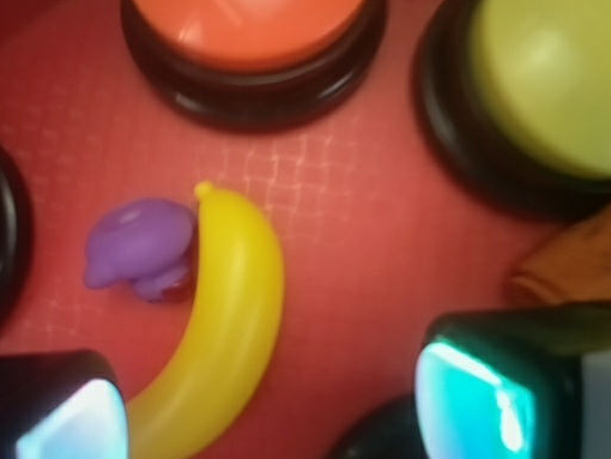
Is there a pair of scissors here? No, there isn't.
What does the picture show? A close view of a red surface with a yellow toy banana, a small purple toy, and black-based round buttons with colored tops, with gripper fingers at the bottom edge.
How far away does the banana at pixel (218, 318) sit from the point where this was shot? 10.2cm.
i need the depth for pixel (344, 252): 12.6cm.
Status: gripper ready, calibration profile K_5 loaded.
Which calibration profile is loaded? K_5
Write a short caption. A toy banana and a small purple toy among round buttons on a red surface.
